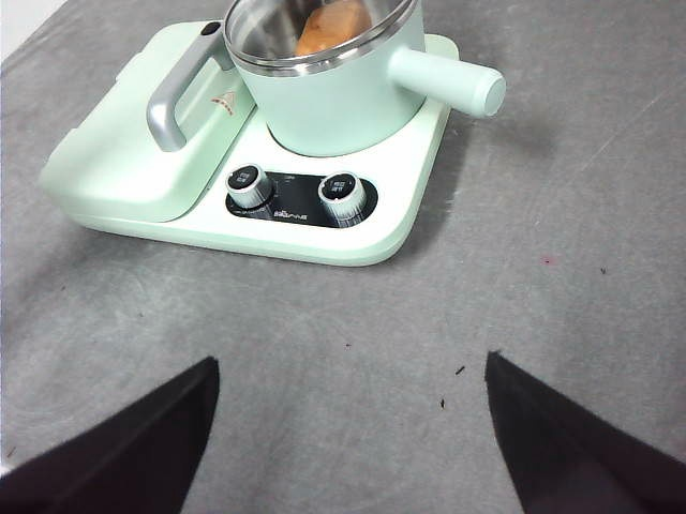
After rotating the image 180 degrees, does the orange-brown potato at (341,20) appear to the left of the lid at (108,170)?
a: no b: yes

b

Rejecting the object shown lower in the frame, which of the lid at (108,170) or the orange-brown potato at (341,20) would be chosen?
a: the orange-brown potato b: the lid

a

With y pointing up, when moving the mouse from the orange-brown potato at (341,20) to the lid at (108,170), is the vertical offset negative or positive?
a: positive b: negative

b

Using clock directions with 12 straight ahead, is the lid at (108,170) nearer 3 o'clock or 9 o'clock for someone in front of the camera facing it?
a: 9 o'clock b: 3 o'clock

b

